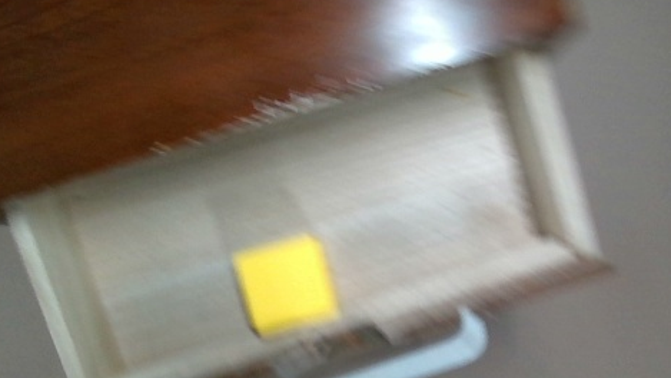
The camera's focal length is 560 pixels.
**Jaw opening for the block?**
5.7 centimetres

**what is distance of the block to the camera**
35.0 centimetres

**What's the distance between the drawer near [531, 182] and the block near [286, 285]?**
17.8 centimetres

